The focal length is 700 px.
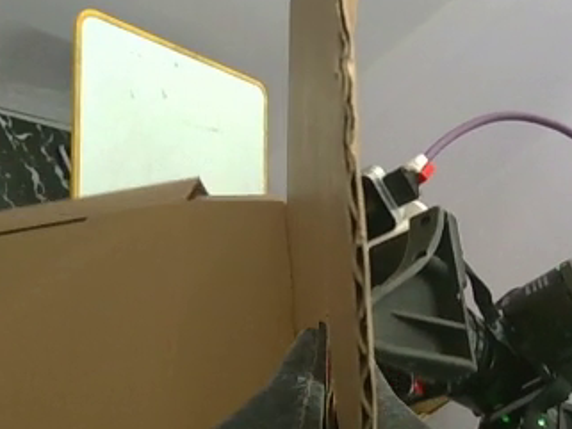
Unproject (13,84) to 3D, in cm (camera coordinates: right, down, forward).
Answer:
(-26.4, -12.5, 70.9)

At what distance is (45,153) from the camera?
2.330ft

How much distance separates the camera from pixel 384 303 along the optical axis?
33.6cm

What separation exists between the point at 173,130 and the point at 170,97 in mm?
34

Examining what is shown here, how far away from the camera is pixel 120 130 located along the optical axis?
66.2cm

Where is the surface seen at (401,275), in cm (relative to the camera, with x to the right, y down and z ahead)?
(5.9, 3.1, 35.0)

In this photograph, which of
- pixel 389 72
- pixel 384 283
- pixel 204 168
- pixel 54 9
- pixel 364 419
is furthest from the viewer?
pixel 389 72

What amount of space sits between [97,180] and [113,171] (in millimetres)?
22

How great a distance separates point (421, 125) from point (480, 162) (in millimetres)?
101

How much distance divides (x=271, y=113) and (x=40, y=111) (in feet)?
1.12

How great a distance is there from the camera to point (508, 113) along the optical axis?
871mm

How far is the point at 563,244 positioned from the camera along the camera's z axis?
81.6 cm

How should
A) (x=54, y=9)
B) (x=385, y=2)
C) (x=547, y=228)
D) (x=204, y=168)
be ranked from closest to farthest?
1. (x=54, y=9)
2. (x=204, y=168)
3. (x=547, y=228)
4. (x=385, y=2)

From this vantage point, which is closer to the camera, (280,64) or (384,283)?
(384,283)

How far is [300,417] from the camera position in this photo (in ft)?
0.31

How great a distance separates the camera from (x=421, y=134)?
0.94 meters

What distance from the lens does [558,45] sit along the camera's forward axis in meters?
0.85

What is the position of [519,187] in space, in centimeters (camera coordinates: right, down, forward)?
(29.2, -3.3, 85.6)

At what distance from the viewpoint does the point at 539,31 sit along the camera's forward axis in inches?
33.94

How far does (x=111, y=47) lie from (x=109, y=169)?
0.367 feet

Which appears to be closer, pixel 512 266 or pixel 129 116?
pixel 129 116

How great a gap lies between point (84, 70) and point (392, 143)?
0.47 metres

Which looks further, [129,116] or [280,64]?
[280,64]
